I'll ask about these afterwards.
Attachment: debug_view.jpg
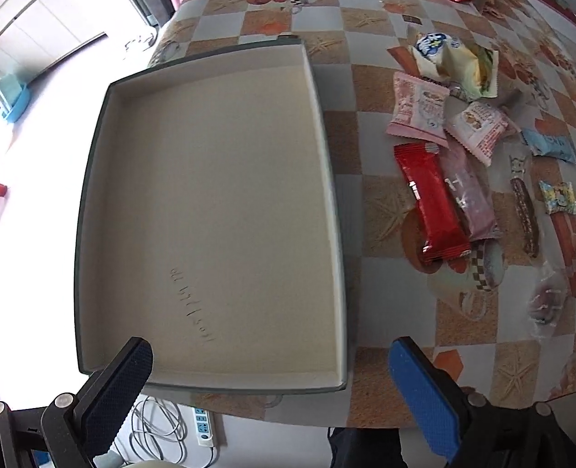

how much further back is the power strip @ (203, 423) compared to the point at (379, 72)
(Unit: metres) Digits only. 0.427
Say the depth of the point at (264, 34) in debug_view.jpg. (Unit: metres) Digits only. 0.283
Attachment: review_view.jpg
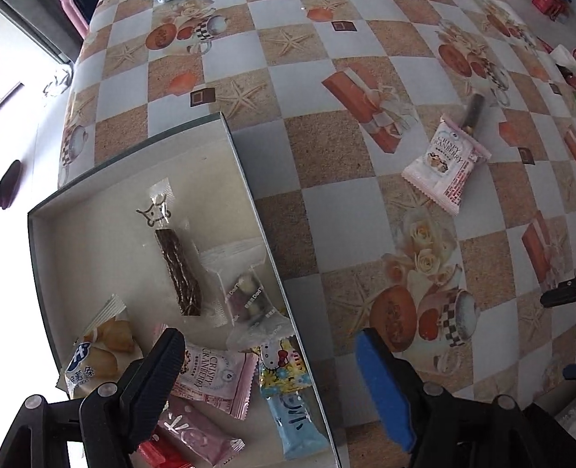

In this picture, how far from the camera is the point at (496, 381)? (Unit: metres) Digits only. 0.187
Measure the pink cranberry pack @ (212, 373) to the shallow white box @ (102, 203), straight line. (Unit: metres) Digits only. 0.176
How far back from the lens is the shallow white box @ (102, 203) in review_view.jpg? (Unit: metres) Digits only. 0.215
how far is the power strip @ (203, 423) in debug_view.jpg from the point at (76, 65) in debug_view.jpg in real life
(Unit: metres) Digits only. 2.152
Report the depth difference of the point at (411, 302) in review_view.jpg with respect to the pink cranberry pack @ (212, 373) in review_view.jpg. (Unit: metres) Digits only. 0.028
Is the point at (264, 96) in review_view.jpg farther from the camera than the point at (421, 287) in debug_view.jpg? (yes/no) Yes.
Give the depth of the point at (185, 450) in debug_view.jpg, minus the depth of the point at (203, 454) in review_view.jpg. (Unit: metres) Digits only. 0.498
